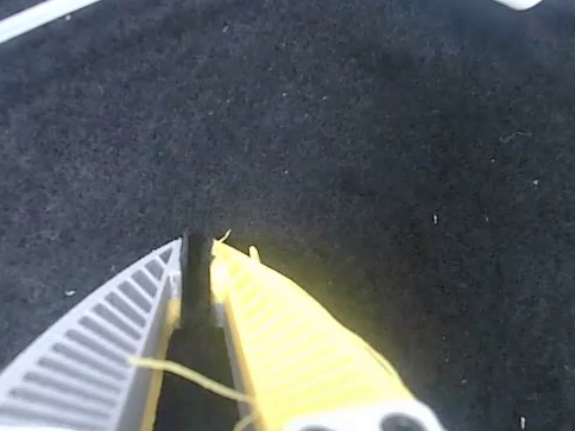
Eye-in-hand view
Prompt: Q: distance between the spot at (125,400) and the spot at (25,61)?
[A] 8 centimetres [B] 15 centimetres
Response: [A] 8 centimetres

Prompt: What is the distance between the spot at (2,206) and the spot at (140,254), measured point to point?
[A] 6 centimetres [B] 1 centimetre [C] 3 centimetres
Response: [C] 3 centimetres

Prompt: Find which of the spot at (430,360) and the spot at (56,376) lies farther from the camera.
[A] the spot at (430,360) [B] the spot at (56,376)
Response: [A] the spot at (430,360)

Prompt: Depth of the spot at (125,400) from the viewer?
[A] 8 centimetres [B] 4 centimetres
Response: [A] 8 centimetres

Prompt: ok so the spot at (25,61) and the spot at (106,360), which one is further away from the camera in this shot
[A] the spot at (25,61) [B] the spot at (106,360)
Response: [A] the spot at (25,61)

Prompt: Tell me how far into the scene the spot at (2,206) sits, measured from the camera.
[A] 6 centimetres [B] 11 centimetres
Response: [B] 11 centimetres

